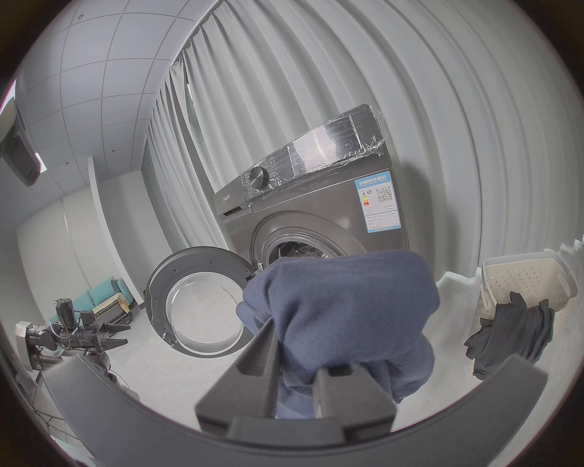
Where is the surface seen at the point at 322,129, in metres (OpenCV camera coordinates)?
(0.058, -0.204, 0.277)

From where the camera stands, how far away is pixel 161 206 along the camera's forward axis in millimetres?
2596

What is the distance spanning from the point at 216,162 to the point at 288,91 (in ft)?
2.804

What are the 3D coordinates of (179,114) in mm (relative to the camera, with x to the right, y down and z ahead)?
(-1211, -1264, 1200)

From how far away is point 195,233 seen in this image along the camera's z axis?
1993 millimetres

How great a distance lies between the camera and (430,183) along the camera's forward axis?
578 millimetres

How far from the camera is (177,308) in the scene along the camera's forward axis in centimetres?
43.9

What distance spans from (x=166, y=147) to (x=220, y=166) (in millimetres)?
1132

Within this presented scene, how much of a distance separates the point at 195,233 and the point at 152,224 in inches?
105.86

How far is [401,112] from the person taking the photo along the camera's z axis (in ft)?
1.739

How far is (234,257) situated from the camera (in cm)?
53.8

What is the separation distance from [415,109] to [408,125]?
0.099m

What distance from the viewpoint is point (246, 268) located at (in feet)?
1.825

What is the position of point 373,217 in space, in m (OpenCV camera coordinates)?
(0.159, -0.029, 0.291)

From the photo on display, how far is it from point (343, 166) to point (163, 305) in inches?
26.71

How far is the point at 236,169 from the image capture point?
3.944 feet

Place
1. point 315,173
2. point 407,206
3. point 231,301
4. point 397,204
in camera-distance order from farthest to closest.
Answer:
point 407,206
point 231,301
point 315,173
point 397,204

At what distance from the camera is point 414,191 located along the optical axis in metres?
0.671

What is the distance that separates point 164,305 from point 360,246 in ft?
2.112

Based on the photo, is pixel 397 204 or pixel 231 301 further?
pixel 231 301

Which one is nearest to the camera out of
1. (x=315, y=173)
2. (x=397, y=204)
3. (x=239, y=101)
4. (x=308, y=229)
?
(x=397, y=204)

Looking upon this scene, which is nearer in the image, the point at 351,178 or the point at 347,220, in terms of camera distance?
the point at 351,178

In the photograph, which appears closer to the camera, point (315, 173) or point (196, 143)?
point (315, 173)
